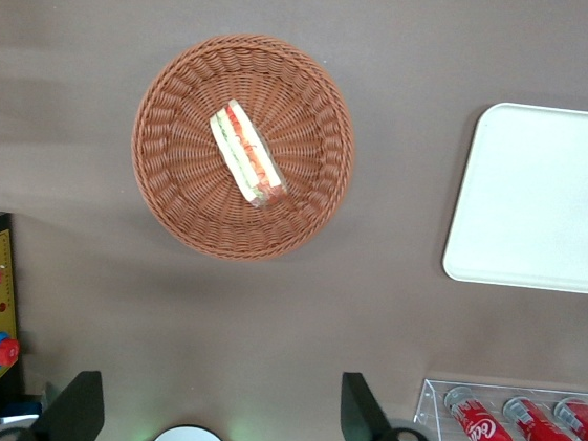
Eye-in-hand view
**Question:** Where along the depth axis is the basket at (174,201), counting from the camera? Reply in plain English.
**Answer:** 0.59m, roughly.

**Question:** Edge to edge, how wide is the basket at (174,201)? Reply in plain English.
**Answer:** That'd be about 0.29m.

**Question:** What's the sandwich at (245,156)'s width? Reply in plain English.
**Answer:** Maybe 0.05m.

